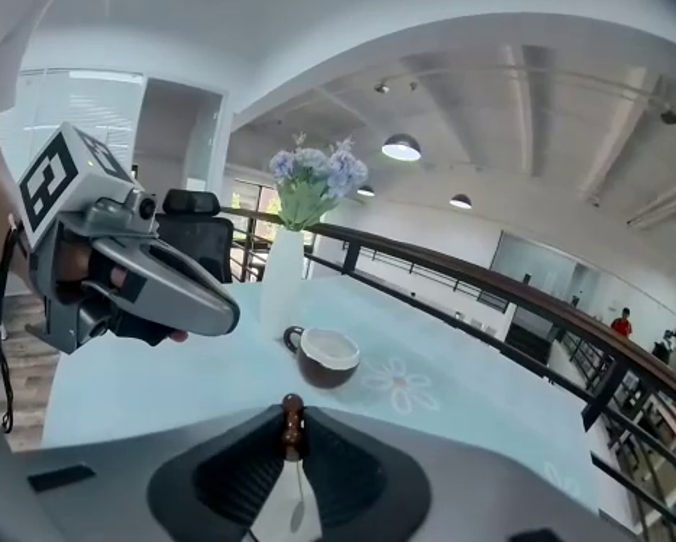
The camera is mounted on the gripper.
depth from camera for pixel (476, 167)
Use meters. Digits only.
4.33
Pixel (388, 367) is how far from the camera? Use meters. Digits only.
0.43
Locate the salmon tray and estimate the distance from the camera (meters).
No salmon tray in this image.
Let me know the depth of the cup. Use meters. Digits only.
0.29
